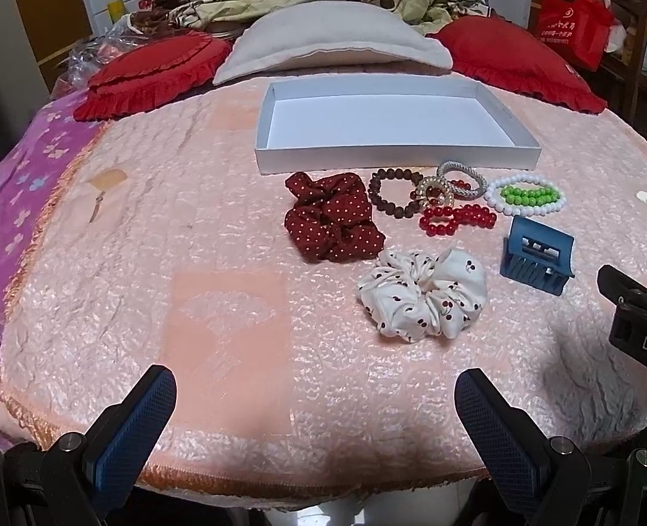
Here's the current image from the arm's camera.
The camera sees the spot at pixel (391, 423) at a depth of 7.8in.
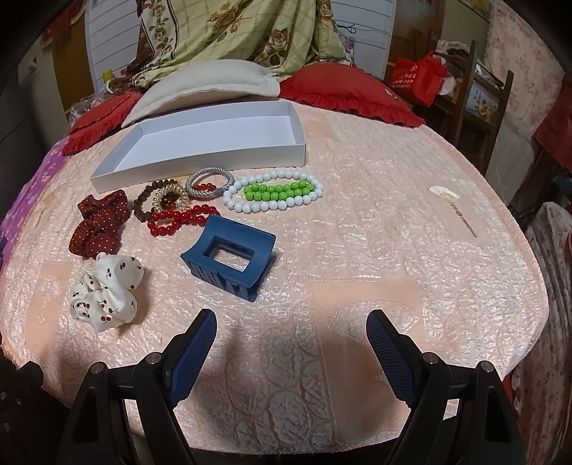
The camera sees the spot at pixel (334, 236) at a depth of 8.2in.
